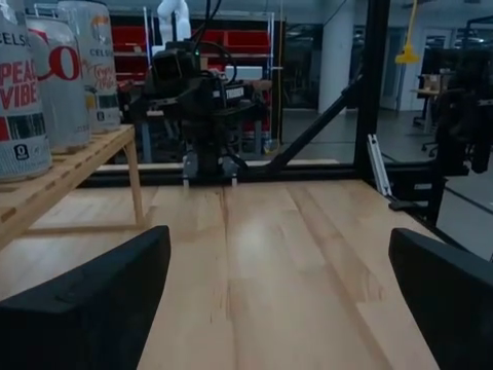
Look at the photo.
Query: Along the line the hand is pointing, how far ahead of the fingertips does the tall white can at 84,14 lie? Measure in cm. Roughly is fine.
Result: Roughly 33 cm.
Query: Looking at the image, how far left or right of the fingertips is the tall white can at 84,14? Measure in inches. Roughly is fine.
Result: Left: 8 in.
